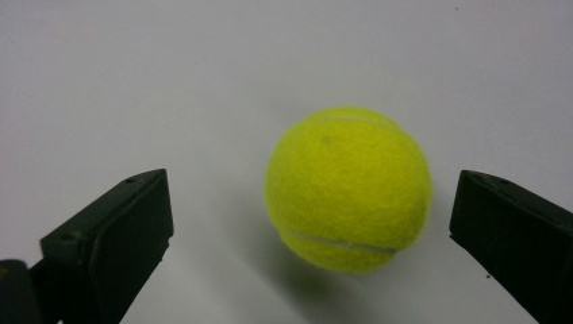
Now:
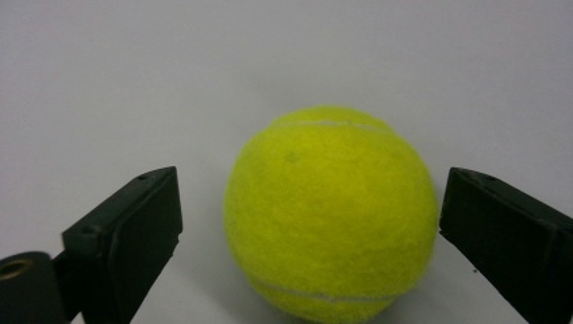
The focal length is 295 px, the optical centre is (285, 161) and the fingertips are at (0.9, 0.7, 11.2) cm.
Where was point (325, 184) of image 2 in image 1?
[351, 160]
